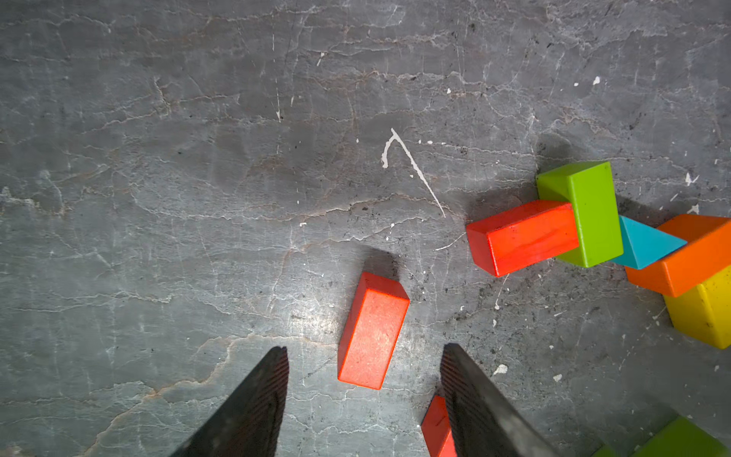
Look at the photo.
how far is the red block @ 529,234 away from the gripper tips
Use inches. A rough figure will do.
~5 in.

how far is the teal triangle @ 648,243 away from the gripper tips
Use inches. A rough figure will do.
~8 in.

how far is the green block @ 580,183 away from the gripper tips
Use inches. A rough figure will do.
~7 in.

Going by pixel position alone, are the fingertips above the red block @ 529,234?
No.

